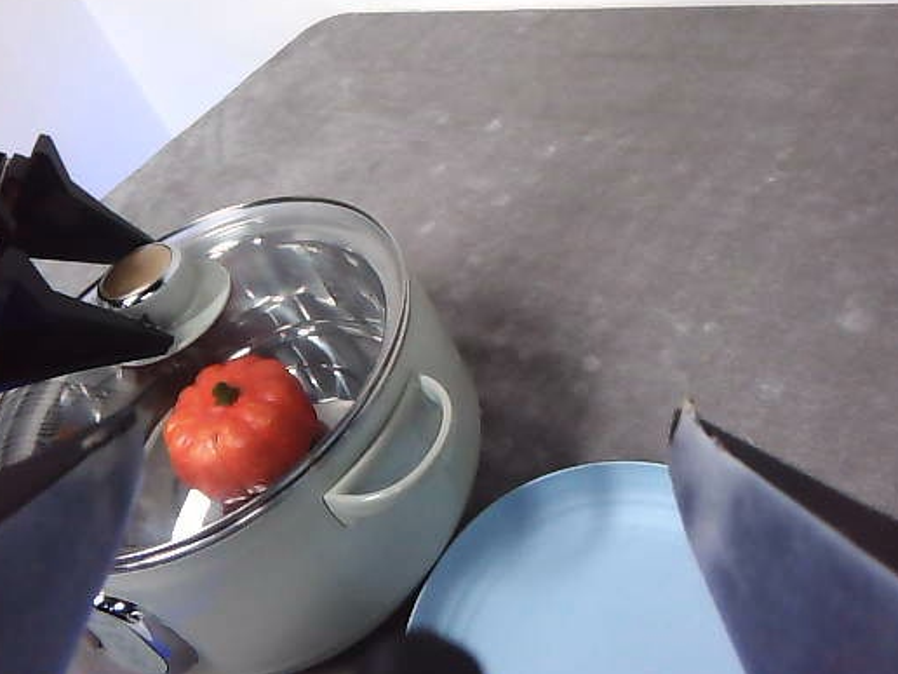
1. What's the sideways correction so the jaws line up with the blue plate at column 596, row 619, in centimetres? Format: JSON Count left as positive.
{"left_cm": -1.3}
